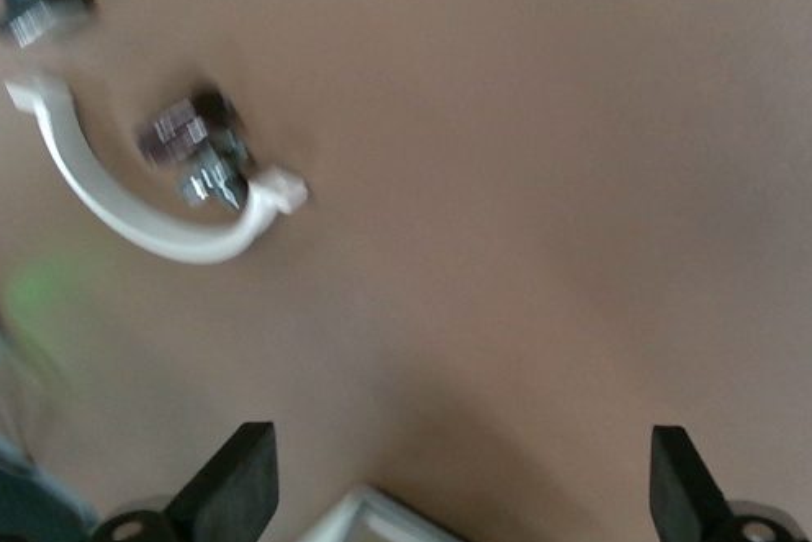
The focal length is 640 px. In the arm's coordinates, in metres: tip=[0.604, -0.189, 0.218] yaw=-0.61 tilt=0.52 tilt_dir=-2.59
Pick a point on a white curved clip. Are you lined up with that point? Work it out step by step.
White curved clip: at (45, 97)
Spot straight below the gripper: (569, 122)
Gap right in the image ~ -0.334 m
Gap up in the image ~ -0.002 m
Image right, in the arm's axes = (cos(yaw), sin(yaw)) = (cos(-0.61), sin(-0.61)) = (0.820, -0.573)
Image up, in the arm's axes = (-sin(yaw), cos(yaw)) = (0.573, 0.820)
Move = gap right * image right + gap up * image up = -0.334 * (0.820, -0.573) + (-0.002) * (0.573, 0.820) = (-0.275, 0.190) m
Goal = tip + move = (0.604, -0.189) + (-0.275, 0.190) = (0.329, 0.001) m
Length of the move = sqrt((-0.275)**2 + 0.190**2) = 0.334 m
Lined up (within 0.02 m)? 0.334 >= 0.02, so no
